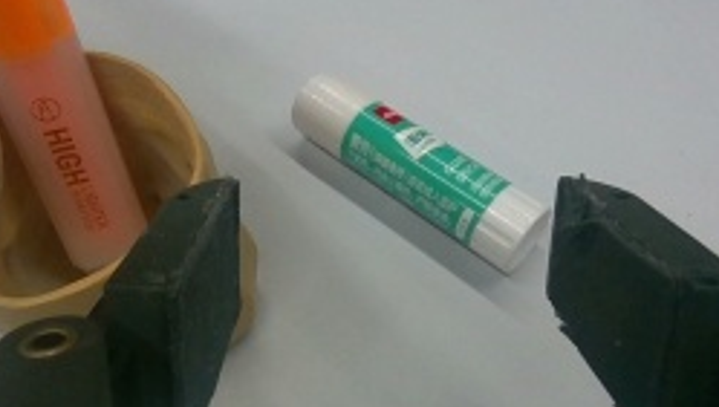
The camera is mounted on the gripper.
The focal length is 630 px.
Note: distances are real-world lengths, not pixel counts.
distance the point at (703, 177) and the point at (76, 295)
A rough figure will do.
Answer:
21 cm.
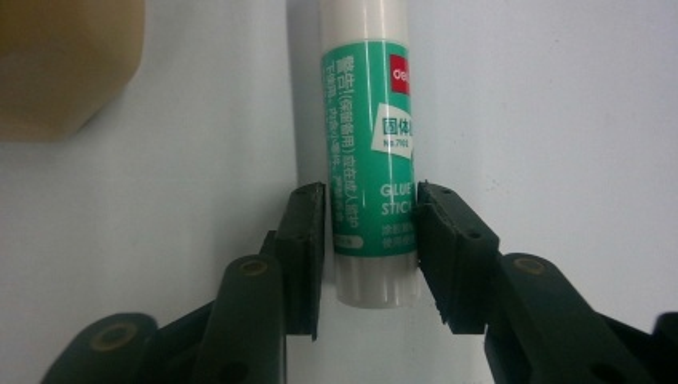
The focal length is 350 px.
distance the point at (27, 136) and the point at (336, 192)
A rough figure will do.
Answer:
7 cm.
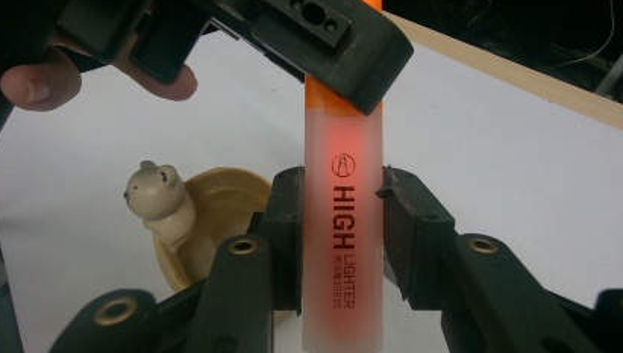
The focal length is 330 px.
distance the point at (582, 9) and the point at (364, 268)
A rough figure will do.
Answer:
176 cm.
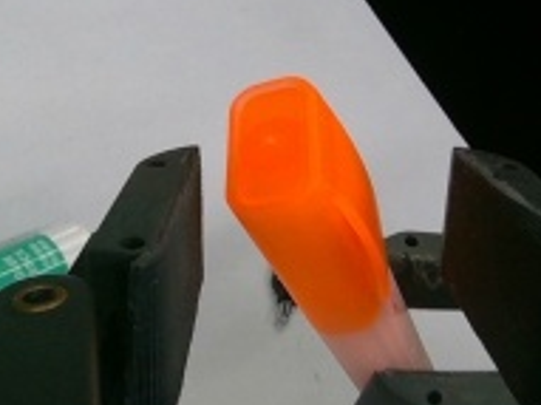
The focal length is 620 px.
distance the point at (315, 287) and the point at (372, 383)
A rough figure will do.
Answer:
4 cm.
